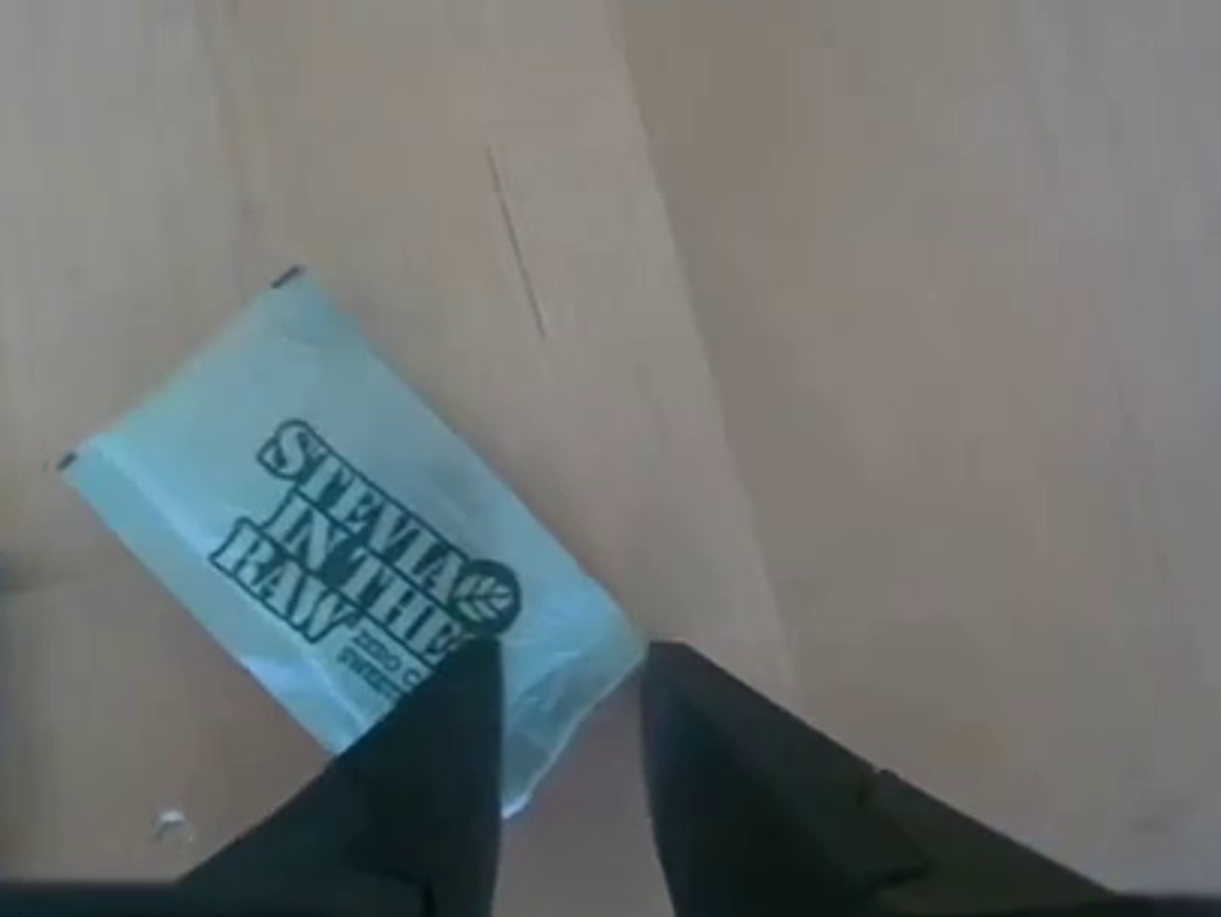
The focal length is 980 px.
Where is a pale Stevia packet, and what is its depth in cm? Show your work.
Position in the image: (284, 482)
Edge pixels: (180, 370), (550, 766)
Apparent size = sqrt((550 - 180)^2 + (766 - 370)^2) = 542 px
Physical size: about 6.0 cm
Depth = focal length * physical size / apparent size = 980 * 6.0 / 542 = 10.8 cm
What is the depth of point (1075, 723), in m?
0.112
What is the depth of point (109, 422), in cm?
10.9
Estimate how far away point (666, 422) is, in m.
0.112
